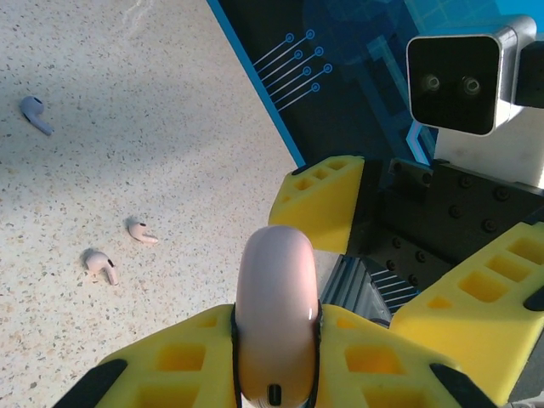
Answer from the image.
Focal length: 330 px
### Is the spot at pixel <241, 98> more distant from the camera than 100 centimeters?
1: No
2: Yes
1

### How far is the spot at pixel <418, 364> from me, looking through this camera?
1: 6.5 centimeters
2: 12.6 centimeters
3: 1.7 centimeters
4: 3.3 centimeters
1

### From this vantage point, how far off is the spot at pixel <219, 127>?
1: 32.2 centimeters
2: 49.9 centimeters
2

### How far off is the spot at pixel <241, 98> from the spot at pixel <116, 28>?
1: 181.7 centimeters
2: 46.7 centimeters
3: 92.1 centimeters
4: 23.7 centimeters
4

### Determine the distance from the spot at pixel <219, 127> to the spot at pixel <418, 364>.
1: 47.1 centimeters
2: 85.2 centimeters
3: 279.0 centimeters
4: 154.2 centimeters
1

